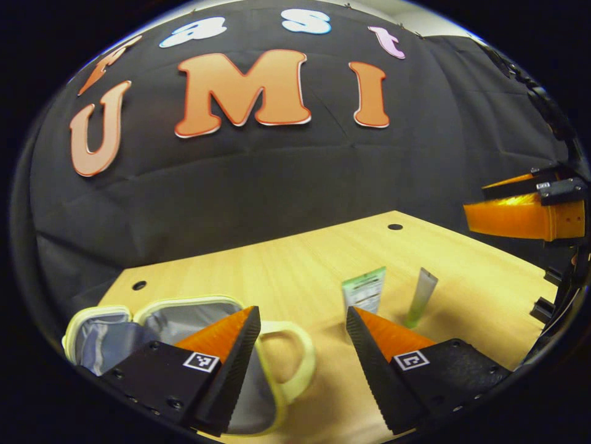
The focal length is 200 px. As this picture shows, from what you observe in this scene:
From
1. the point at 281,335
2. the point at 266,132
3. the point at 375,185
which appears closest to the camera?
the point at 281,335

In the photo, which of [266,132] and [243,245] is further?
[243,245]

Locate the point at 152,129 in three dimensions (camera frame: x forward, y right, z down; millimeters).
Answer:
(374, -402, -291)

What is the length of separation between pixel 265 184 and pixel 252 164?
81 mm

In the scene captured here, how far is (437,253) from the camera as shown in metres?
0.407

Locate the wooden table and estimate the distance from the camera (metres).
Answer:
(277, 271), 0.457 metres

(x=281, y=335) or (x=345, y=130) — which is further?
(x=345, y=130)

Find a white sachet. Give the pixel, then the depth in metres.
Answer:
[364,291], 0.187 metres

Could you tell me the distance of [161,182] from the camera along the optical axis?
0.456 metres

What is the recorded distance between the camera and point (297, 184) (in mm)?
595

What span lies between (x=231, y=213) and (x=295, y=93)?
1.494ft

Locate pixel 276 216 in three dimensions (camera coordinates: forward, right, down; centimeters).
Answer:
(62.2, -6.0, -1.9)

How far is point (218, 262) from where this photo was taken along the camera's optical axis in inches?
21.10

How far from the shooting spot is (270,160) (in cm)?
53.6

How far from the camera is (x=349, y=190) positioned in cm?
66.5

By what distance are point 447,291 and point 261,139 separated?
617 mm

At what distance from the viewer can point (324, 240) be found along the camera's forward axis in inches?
23.11

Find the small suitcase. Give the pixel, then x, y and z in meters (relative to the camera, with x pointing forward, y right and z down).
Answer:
(179,317), at (0.264, -0.209, 0.192)

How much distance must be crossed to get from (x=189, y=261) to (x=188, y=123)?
47.3 cm

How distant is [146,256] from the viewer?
53.2 centimetres

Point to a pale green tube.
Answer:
[421,296]
